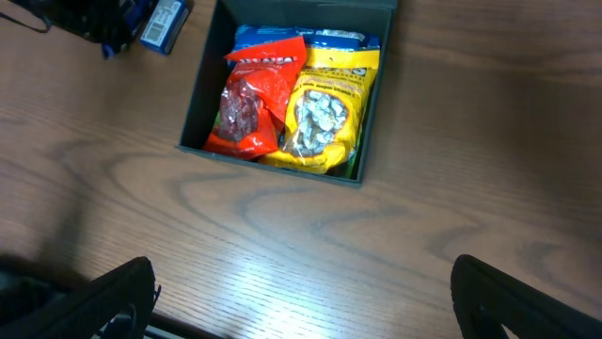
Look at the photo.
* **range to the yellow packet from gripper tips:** 255 millimeters
